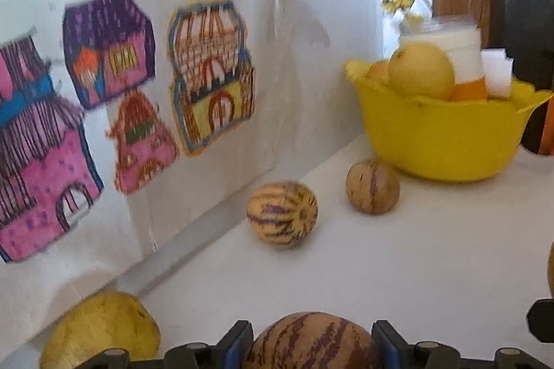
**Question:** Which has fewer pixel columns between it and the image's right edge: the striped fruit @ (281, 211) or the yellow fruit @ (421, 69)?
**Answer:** the yellow fruit

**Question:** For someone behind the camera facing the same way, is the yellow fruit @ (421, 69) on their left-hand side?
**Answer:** no

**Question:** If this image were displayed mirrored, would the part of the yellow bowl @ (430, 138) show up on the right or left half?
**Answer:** left

